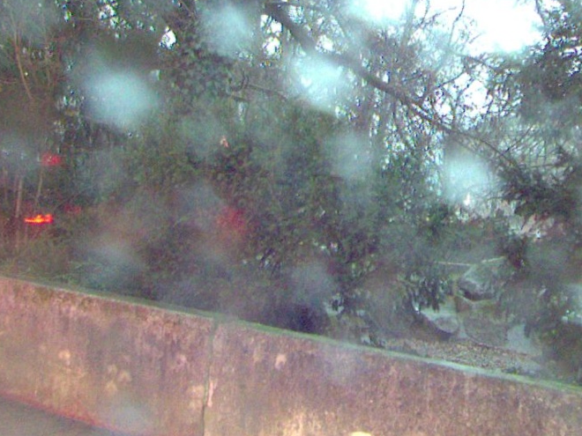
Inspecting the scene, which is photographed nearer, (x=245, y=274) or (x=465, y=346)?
(x=245, y=274)

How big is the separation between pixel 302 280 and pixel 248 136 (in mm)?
1152

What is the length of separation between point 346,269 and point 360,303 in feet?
0.94

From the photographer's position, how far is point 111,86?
10.0 m

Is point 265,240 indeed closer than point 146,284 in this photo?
Yes

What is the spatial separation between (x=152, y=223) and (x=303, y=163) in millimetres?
1264

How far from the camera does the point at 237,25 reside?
787 cm

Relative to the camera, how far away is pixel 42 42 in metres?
9.05

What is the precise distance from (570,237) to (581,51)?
1.24 m

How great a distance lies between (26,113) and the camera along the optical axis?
886cm

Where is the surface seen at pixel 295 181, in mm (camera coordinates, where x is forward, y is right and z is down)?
(6334, 41, -251)

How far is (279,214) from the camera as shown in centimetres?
609

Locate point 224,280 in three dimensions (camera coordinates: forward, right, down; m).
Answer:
(6.37, -0.47, 0.44)

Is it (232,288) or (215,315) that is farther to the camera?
(215,315)

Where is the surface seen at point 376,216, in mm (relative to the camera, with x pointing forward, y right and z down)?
(6132, 609, -7)

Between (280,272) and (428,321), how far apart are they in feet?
3.89

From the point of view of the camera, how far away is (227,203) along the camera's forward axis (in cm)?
629

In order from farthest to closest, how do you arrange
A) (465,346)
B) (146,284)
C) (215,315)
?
(465,346), (146,284), (215,315)

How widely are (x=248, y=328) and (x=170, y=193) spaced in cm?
119

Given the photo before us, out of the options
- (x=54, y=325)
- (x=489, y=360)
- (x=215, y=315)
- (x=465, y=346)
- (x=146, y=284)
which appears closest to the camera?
(x=54, y=325)

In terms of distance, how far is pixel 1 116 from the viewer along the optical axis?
28.0ft

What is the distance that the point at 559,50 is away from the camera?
5089 mm

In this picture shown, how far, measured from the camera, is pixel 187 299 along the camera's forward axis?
674 centimetres
